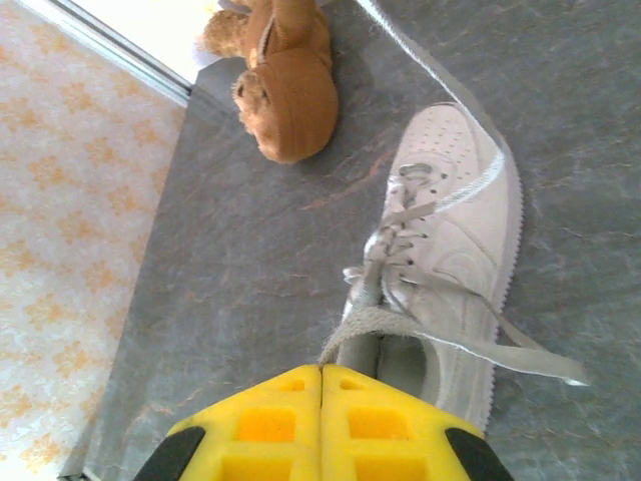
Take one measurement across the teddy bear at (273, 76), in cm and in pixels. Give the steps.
Actual span ≈ 13.0 cm
Opposite edges: (233, 97), (329, 49)
Span in pixels = √((329 − 233)² + (97 − 49)²) = 107 px
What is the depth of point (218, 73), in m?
0.70
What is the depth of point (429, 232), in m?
0.26
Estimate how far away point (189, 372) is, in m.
0.50
